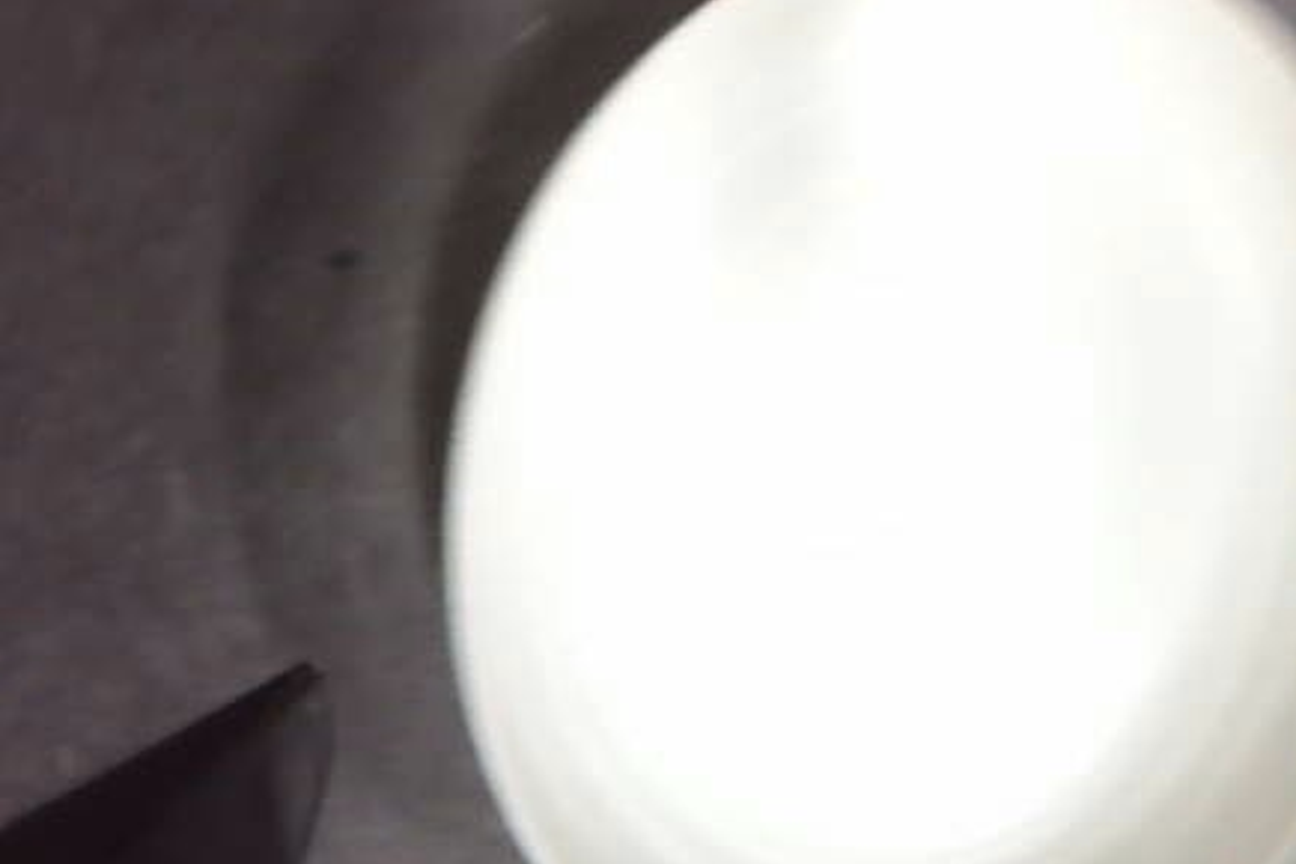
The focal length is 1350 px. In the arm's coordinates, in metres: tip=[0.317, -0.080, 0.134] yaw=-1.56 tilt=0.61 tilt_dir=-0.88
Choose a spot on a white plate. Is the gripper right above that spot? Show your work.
White plate: at (942, 451)
Where the gripper would land: (542, 571)
Offset right in the picture ≈ 0.080 m
Offset up in the picture ≈ 0.016 m
Picture right, in the arm's axes = (cos(yaw), sin(yaw)) = (cos(-1.56), sin(-1.56)) = (0.011, -1.000)
Picture up, in the arm's axes = (-sin(yaw), cos(yaw)) = (1.000, 0.011)
Move = offset right × picture right + offset up × picture up = 0.080 × (0.011, -1.000) + 0.016 × (1.000, 0.011) = (0.017, -0.080) m
New position = tip + move = (0.317, -0.080) + (0.017, -0.080) = (0.334, -0.160) m
Length of the move = √(0.017² + (-0.080)²) = 0.082 m
Lined up (within 0.02 m)? 0.082 ≥ 0.02, so no
